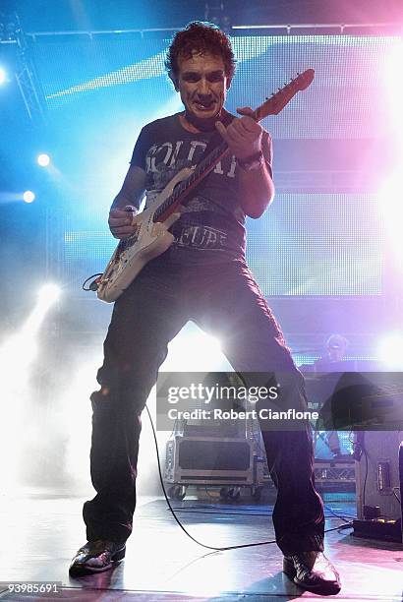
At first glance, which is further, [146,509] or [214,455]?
[214,455]

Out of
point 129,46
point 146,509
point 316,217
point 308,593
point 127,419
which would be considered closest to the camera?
point 308,593

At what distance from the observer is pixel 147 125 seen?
2.61m

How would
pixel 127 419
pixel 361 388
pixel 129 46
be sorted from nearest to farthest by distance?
pixel 127 419, pixel 361 388, pixel 129 46

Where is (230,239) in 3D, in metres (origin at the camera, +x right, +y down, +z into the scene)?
(0.11, -0.23, 2.28)

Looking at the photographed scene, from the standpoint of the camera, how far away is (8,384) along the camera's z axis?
31.4ft

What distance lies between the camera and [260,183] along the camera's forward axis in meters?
2.23

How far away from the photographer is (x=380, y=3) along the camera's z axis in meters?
5.80

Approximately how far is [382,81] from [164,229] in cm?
588

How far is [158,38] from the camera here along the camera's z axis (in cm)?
638

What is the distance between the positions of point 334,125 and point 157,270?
20.3 feet

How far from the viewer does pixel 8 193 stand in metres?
8.12

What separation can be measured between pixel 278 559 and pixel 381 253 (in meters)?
6.64

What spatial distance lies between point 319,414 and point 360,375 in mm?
997

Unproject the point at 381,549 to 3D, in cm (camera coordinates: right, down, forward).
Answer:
(88, 121, 300)

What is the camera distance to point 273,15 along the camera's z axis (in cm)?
603

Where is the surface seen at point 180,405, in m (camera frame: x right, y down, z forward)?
(-0.22, 1.10, 6.42)

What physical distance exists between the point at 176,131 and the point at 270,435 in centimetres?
127

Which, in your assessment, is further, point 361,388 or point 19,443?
point 19,443

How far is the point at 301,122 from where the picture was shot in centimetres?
783

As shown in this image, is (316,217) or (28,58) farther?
(316,217)

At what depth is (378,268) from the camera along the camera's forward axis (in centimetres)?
855

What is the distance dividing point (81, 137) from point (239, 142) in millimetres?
6519
